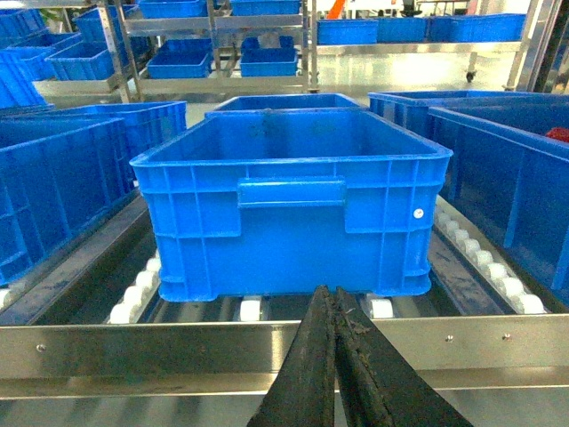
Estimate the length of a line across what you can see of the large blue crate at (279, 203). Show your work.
Physical size ≈ 28.7 cm
Opposite edges: (150, 207), (435, 200)
Size in the image = √((435 - 150)² + (207 - 200)²) = 285 px
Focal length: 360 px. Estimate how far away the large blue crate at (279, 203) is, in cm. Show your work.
Depth = focal length × physical size / size in the image = 360 × 28.7 / 285 = 36.3 cm
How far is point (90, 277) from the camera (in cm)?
46.1
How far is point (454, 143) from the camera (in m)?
0.636
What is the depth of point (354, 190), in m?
0.346
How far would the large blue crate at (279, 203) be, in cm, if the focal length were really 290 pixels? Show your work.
Depth = focal length × physical size / size in the image = 290 × 28.7 / 285 = 29.2 cm
